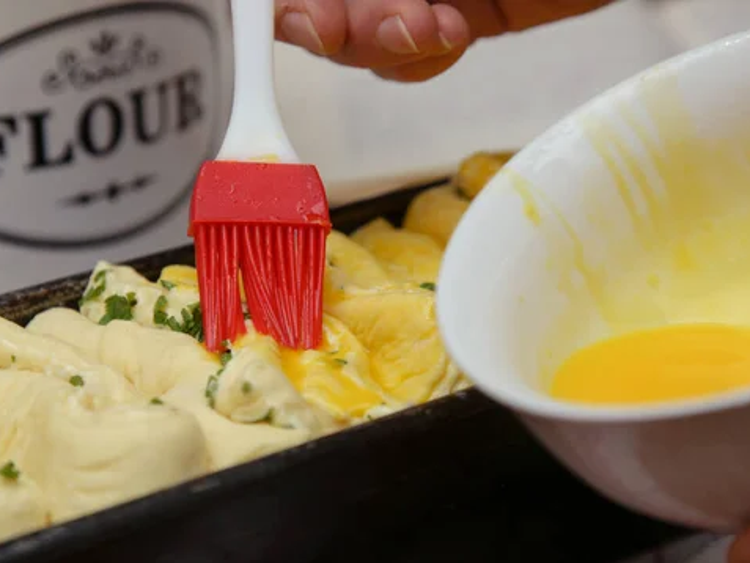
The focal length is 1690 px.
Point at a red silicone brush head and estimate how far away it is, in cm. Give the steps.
Location: (261, 250)
Edge pixels: (252, 162), (277, 342)
Size in pixels = sqrt((277 - 252)**2 + (342 - 162)**2) = 182 px
True size ~ 5.0 cm
Depth = focal length * true size / size in pixels = 1690 * 5.0 / 182 = 46.4 cm
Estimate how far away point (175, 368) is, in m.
0.45
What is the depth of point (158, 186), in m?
0.57
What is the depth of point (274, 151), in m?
0.48
